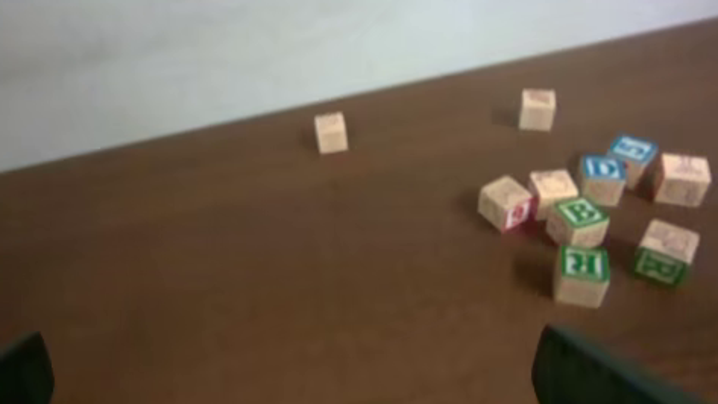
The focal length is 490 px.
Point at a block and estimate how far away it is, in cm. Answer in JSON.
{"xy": [670, 242], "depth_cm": 34.7}
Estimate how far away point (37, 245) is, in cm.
50.8
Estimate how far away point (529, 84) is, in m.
0.564
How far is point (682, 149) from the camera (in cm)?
44.7
